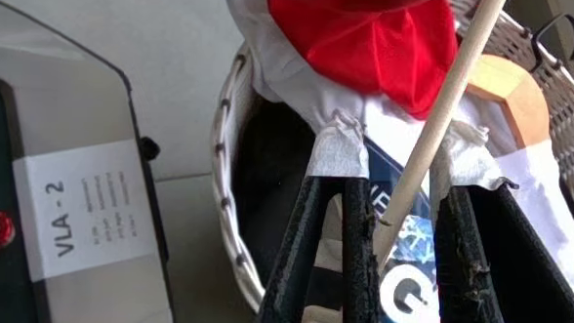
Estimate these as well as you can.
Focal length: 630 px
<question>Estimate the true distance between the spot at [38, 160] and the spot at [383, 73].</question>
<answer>28.8 cm</answer>
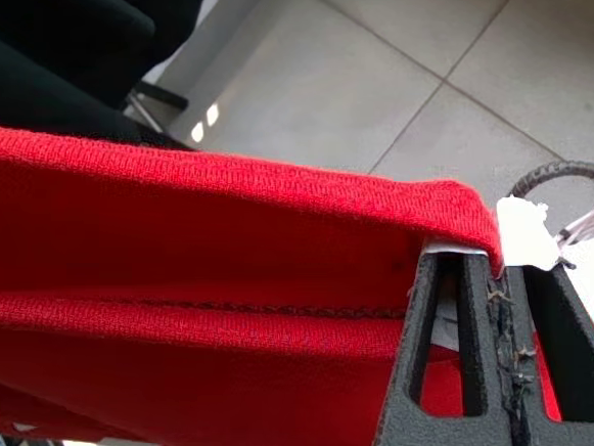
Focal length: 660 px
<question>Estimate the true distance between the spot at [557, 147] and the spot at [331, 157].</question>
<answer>44.9 cm</answer>
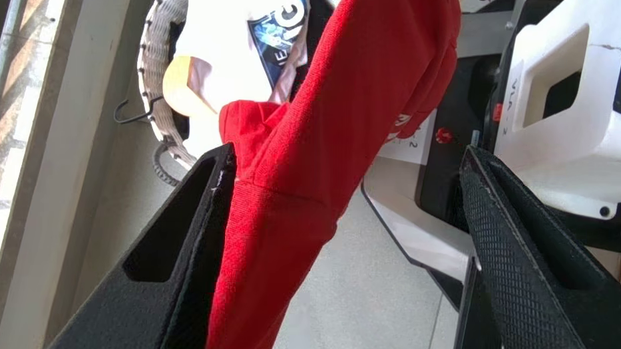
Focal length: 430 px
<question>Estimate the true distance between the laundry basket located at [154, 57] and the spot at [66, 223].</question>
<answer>46.2 cm</answer>
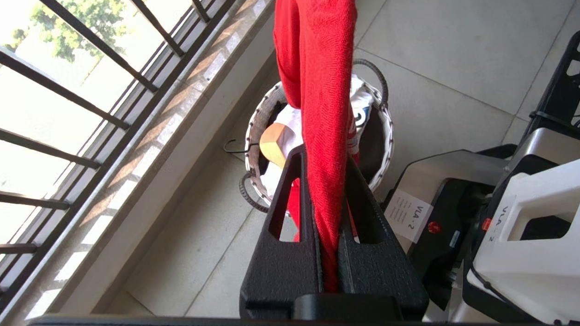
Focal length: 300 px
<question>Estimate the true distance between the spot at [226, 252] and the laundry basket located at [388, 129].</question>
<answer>68.9 cm</answer>
